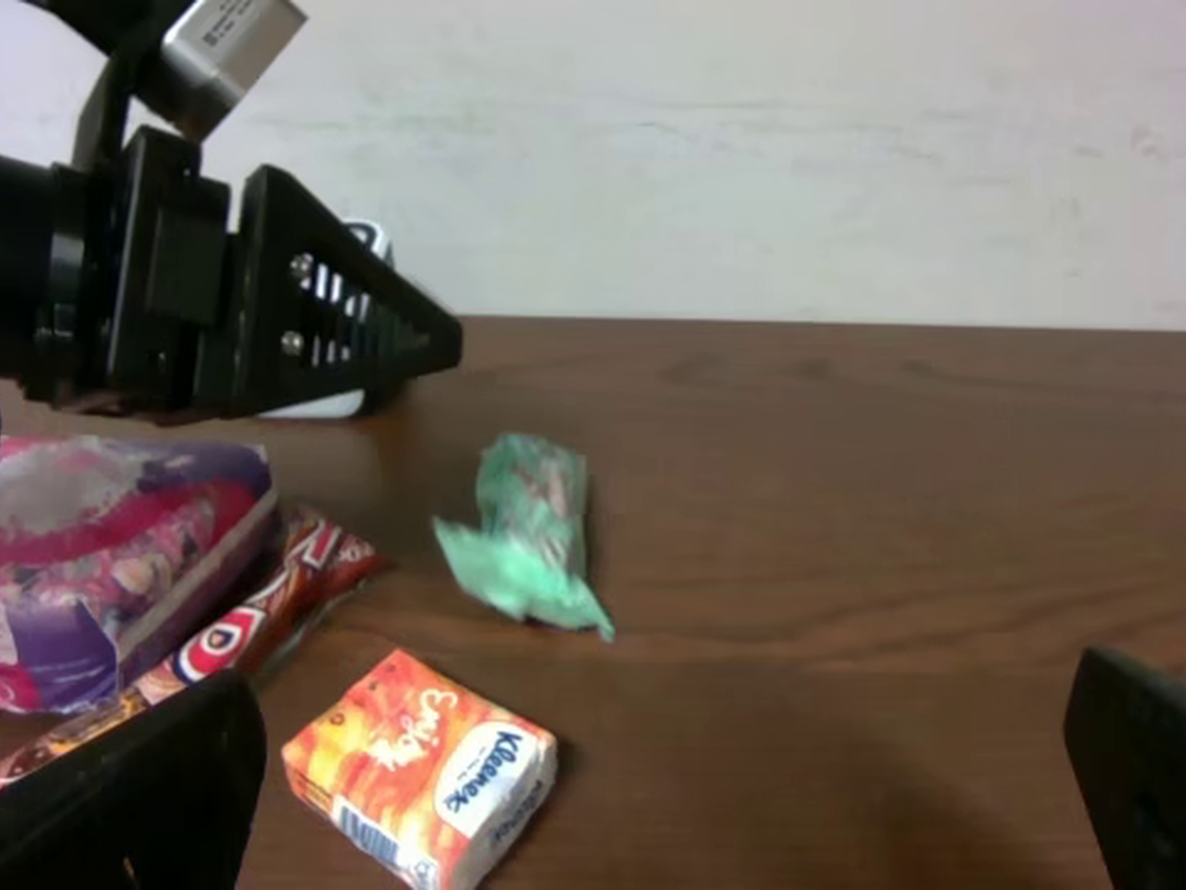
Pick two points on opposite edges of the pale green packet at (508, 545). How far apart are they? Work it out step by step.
True size ≈ 5.7 cm
Edge pixels: (446, 556), (583, 532)
Size in the image = √((583 − 446)² + (556 − 532)²) = 139 px
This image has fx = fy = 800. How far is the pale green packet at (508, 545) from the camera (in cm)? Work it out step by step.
Depth = focal length × true size ÷ size in the image = 800 × 5.7 ÷ 139 = 32.8 cm
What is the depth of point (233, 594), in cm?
33.8
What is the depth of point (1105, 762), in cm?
8.7
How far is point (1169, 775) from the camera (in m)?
0.077
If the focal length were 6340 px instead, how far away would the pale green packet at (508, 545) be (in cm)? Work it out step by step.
Depth = focal length × true size ÷ size in the image = 6340 × 5.7 ÷ 139 = 260.0 cm
